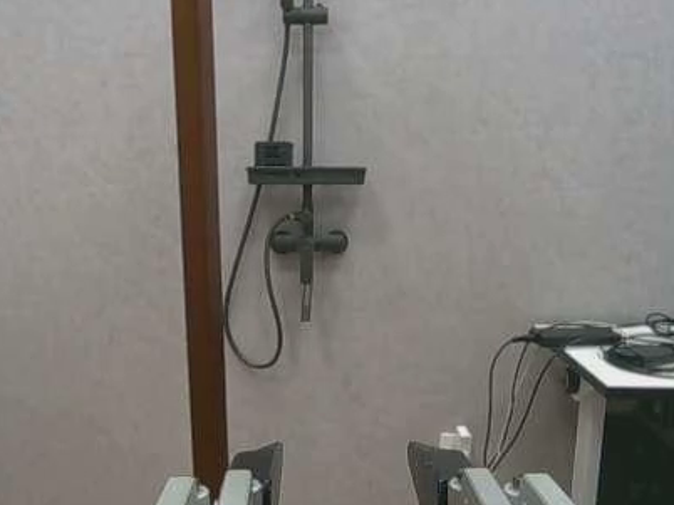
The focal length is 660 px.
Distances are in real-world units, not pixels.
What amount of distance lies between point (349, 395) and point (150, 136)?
0.850 metres

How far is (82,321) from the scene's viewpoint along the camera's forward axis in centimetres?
175.0

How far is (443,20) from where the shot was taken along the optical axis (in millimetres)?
1652

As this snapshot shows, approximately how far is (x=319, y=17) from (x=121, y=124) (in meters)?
0.561

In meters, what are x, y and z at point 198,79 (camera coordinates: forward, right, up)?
(0.814, -0.167, 0.207)

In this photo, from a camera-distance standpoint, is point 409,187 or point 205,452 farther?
point 409,187

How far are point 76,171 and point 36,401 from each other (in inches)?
25.47

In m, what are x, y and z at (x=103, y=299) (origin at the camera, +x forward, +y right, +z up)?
(1.742, -0.625, -0.126)

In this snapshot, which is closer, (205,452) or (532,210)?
(205,452)

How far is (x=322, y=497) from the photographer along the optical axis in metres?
1.794

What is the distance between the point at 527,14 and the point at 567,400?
968mm

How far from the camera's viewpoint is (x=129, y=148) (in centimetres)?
169.7

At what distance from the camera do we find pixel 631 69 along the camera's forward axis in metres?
1.656

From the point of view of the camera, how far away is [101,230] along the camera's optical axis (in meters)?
1.723

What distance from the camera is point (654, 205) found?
5.548ft

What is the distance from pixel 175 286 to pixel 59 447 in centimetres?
58.8

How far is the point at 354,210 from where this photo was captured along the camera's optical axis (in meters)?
1.706

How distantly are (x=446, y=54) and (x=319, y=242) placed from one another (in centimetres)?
55.0

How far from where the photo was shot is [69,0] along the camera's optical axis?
1661 millimetres

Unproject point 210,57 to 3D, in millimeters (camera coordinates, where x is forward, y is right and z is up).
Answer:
(832, -156, 238)

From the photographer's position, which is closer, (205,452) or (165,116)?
(205,452)
